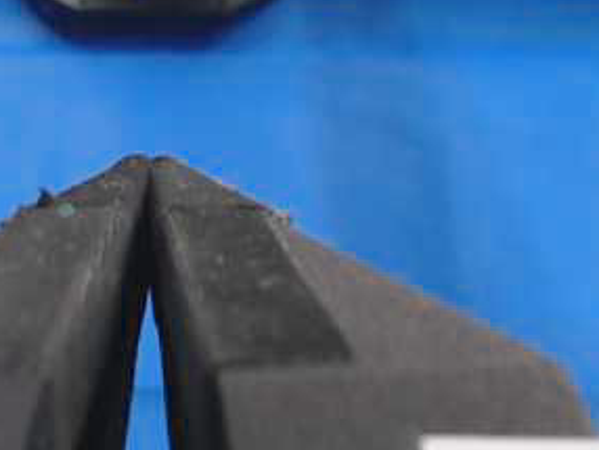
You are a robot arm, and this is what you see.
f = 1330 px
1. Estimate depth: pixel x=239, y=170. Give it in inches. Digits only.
25.8
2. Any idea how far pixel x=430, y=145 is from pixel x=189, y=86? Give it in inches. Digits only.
5.2
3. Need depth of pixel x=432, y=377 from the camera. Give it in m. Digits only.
0.069
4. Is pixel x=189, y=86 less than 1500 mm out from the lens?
Yes
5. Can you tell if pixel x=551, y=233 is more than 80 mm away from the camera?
Yes
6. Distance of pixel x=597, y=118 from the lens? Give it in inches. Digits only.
28.4
